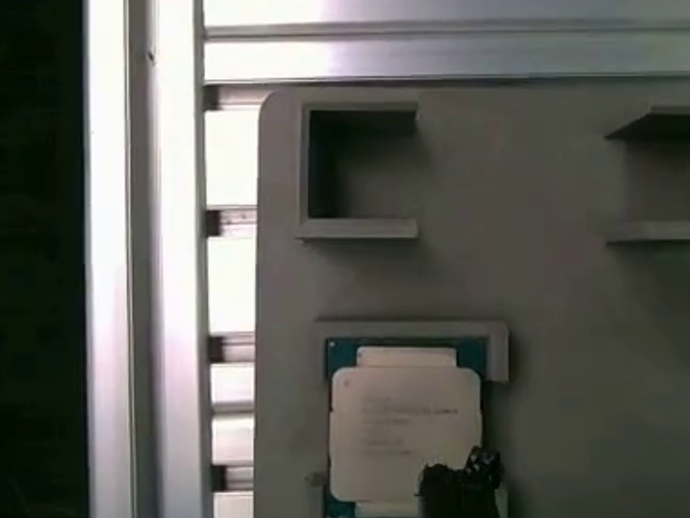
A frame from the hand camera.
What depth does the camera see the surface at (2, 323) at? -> approximately 1100mm
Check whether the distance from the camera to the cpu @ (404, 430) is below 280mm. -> yes
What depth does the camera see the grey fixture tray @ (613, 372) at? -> approximately 219mm
